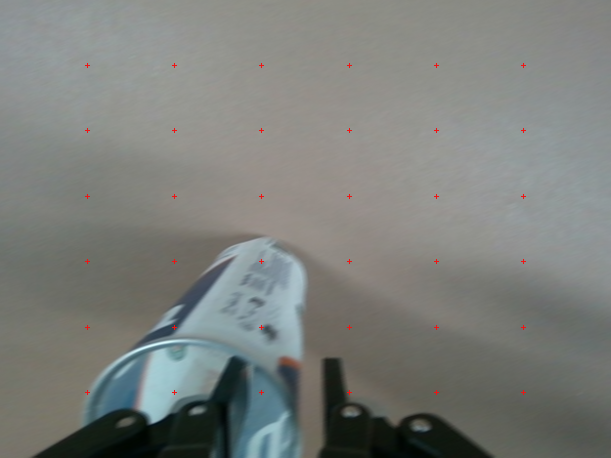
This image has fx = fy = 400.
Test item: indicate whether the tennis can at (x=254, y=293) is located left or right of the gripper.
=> left
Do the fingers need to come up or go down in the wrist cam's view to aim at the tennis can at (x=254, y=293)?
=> up
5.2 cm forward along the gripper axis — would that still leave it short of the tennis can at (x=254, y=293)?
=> no
